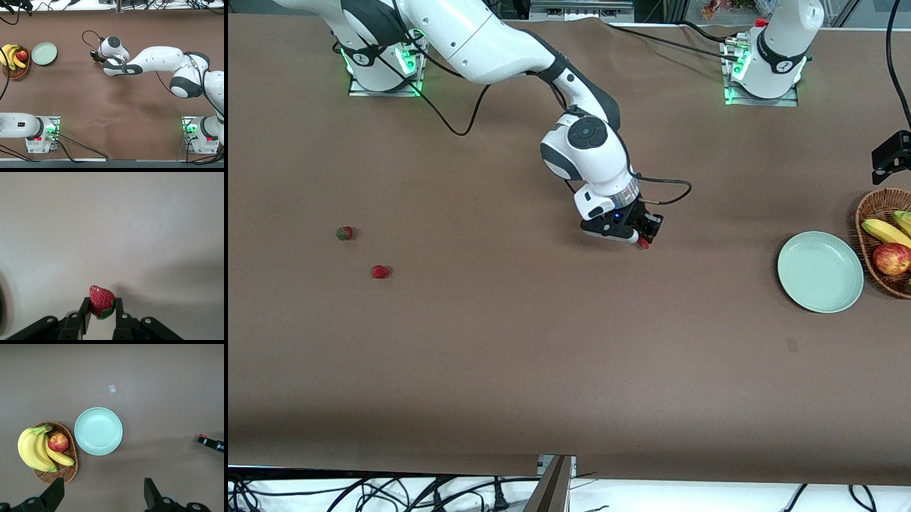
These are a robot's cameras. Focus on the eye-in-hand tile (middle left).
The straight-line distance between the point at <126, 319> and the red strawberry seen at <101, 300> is 4 cm.
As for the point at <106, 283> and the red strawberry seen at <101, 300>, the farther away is the point at <106, 283>.
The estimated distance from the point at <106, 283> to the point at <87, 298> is 4 cm.
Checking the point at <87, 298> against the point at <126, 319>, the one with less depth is the point at <126, 319>.
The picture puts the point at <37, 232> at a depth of 24 cm.
